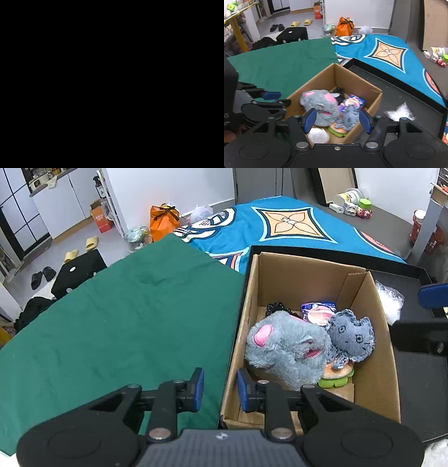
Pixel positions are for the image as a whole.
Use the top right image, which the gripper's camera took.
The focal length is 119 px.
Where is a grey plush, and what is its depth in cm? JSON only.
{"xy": [320, 104], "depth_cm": 24.0}
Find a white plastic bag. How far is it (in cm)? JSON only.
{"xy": [400, 112], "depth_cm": 28.8}
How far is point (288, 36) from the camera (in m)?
1.04
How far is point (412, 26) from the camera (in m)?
0.54
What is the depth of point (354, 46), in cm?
51.4
